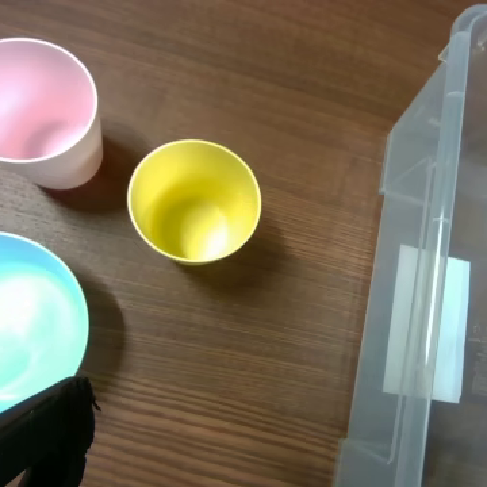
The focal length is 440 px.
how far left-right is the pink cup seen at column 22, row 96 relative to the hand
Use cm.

Left by 18.8 cm

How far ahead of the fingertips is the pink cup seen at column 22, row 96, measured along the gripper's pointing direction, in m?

About 0.229 m

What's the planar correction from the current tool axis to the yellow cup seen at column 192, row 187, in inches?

Left by 3.3 in; down by 1.2 in

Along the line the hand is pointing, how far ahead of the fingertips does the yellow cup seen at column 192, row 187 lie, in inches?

About 9.2 in

